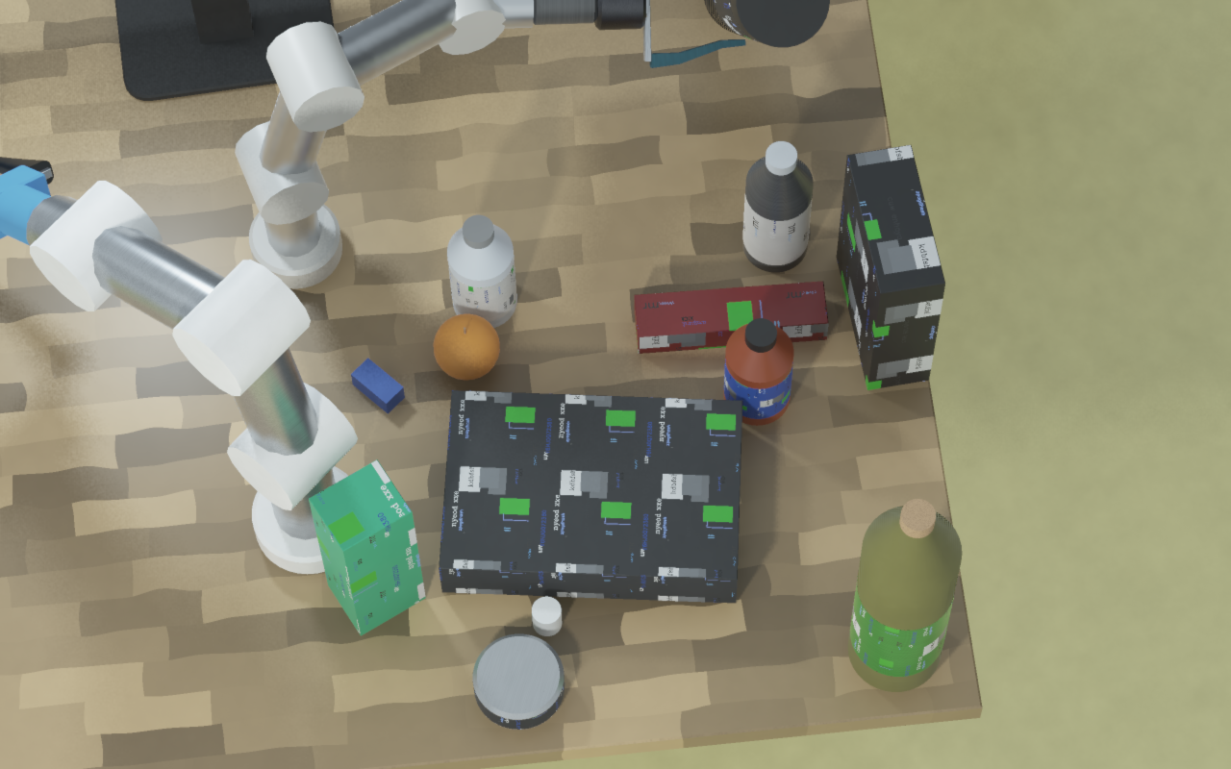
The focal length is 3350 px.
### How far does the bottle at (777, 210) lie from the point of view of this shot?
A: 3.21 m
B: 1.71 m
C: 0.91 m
A

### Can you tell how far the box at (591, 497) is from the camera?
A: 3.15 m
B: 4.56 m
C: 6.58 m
A

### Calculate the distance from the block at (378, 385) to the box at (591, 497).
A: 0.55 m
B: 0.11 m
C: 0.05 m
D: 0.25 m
D

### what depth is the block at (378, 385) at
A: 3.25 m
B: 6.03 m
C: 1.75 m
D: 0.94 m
A

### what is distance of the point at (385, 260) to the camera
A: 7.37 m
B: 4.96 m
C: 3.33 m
C

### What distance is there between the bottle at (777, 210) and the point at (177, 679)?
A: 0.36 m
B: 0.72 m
B

